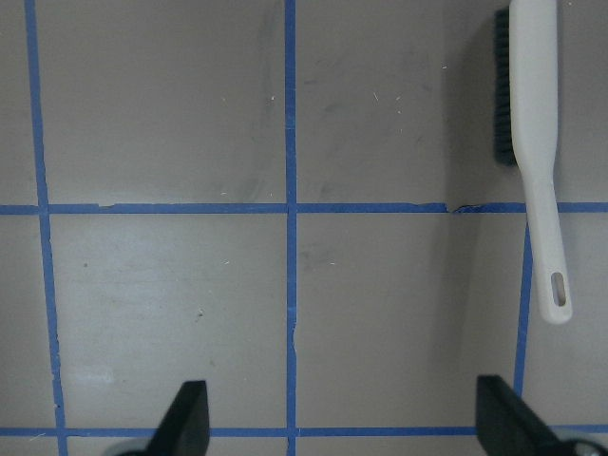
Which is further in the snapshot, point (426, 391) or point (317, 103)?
point (426, 391)

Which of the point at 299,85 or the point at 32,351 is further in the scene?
the point at 32,351

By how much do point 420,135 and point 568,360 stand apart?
285 mm

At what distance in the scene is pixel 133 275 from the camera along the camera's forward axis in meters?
0.44

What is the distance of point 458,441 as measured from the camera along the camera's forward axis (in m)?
0.47

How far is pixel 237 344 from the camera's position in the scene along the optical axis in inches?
17.96

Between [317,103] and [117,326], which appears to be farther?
[117,326]

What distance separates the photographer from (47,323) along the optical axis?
45.1cm

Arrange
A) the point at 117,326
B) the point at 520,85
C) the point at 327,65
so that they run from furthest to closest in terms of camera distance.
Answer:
the point at 117,326 > the point at 327,65 > the point at 520,85

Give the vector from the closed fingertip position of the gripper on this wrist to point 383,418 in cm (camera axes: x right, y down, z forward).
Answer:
(7.1, 14.4, 31.0)

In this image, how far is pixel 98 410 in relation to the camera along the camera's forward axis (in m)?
0.47

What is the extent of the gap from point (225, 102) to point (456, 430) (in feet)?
1.37

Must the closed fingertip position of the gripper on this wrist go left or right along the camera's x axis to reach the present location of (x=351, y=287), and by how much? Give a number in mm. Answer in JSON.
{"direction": "right", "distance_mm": 35}

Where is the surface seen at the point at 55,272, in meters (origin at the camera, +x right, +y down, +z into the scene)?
(-0.251, 0.043, 0.443)

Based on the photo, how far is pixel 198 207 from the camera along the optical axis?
434 mm

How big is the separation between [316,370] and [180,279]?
0.17m

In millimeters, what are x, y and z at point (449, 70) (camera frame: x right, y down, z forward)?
(137, -150, 417)

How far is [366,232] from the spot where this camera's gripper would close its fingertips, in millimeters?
289

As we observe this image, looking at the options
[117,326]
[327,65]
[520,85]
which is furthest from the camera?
[117,326]

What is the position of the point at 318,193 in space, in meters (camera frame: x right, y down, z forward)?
(0.013, -0.036, 0.433)

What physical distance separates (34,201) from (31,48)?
5.67 inches

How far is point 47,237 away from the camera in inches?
17.23

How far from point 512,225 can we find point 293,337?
9.79 inches

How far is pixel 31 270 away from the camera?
442 mm

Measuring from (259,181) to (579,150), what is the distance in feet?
1.03

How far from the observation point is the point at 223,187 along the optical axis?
0.43 metres

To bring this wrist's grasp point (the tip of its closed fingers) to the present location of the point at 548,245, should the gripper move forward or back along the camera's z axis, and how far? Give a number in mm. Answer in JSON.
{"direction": "forward", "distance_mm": 202}
